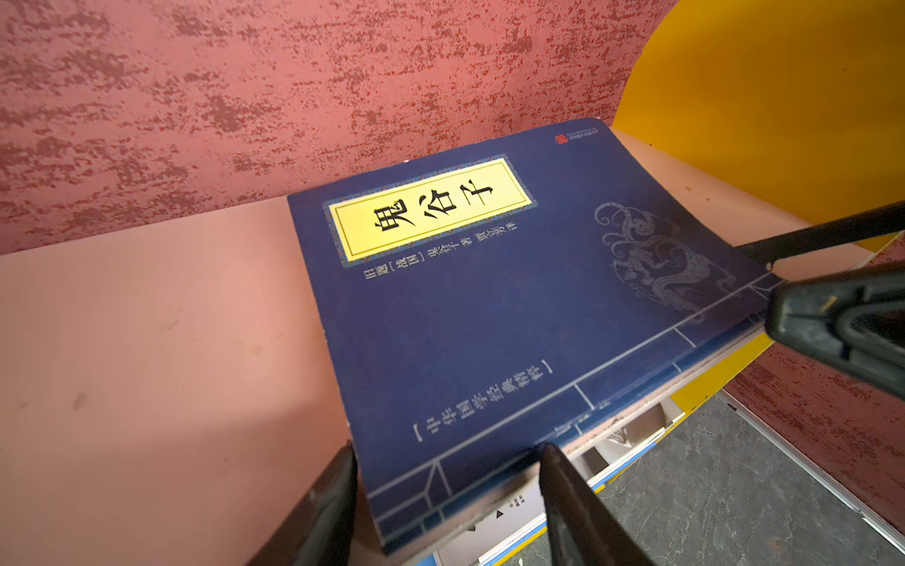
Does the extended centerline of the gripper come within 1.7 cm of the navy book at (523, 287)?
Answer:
No
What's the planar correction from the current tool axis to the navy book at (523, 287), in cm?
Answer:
Go 3.0 cm right and 2.9 cm up.
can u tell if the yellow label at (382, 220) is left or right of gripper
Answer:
For the yellow label at (382, 220), it's left.
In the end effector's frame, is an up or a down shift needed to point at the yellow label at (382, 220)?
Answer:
Shift up.
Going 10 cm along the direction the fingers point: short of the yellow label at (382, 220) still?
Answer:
No
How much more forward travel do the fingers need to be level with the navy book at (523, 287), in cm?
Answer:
Around 5.0 cm forward.
